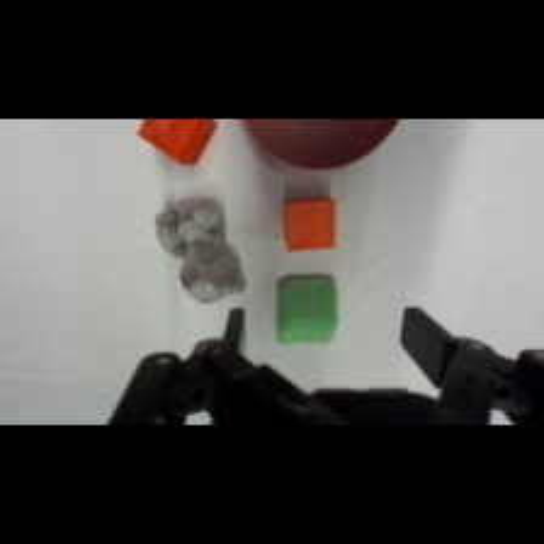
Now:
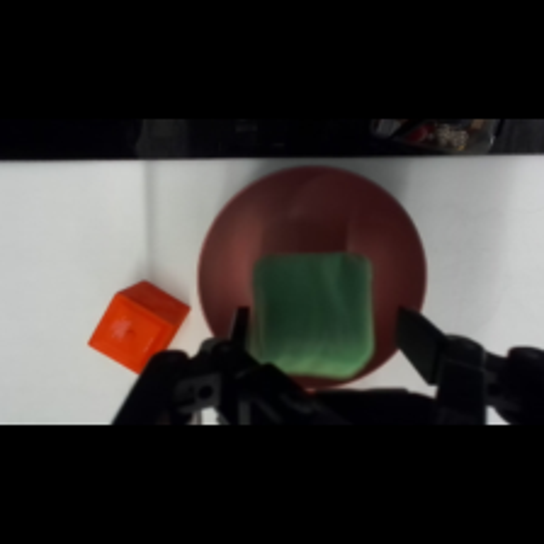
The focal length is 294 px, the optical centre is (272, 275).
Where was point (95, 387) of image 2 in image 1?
[136, 200]
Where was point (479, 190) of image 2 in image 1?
out of view
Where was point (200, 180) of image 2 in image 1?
out of view
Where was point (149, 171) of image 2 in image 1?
out of view
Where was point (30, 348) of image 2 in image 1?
[78, 163]
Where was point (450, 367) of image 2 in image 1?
on the gripper
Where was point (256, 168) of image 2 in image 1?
out of view
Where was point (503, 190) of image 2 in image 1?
out of view
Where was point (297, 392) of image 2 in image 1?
on the gripper
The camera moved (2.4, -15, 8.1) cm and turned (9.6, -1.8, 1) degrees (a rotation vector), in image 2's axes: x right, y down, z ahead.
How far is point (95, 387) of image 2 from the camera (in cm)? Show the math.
Same point in image 1: (136, 200)
Lens distortion: small
With the camera's turn undone = (136, 200) rotated by (-9.6, 1.8, -1) degrees = (150, 254)
Disparity in y = 254 − 387 = -133 px
Pixels from centre = 254 − 275 = -21 px
Depth = (focal length × move down − pixels from centre × move ahead) ÷ disparity = (294 × (-15) − (-21) × 8.1) ÷ (-133) = (-4410 − (-170.1)) ÷ (-133) = -4239.9 ÷ (-133) = 31.9 cm
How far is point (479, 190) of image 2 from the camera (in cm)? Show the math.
Same point in image 1: out of view, so can't triangulate
Depth by eye ≈ 27.0 cm
